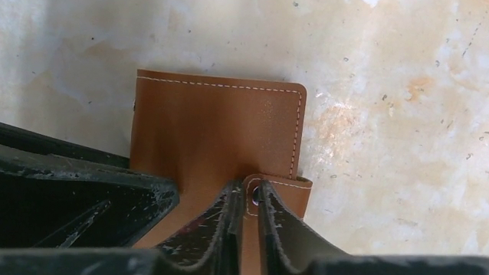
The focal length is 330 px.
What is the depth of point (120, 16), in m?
0.15
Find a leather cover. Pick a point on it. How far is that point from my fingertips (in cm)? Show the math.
Where the fingertips would meet: at (248, 186), depth ≈ 14.9 cm
Leather cover: at (218, 129), depth ≈ 14.8 cm
Forward = object depth - fingertip depth = 14.8 - 14.9 = -0.1 cm
Right of the fingertips ≈ -1.4 cm
Down from the fingertips ≈ -2.6 cm
Total distance = √(forward² + right² + down²) = √((-0.1)² + (-1.4)² + (-2.6)²) = 3.0 cm
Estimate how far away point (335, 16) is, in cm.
15.8
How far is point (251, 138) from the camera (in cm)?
15.0
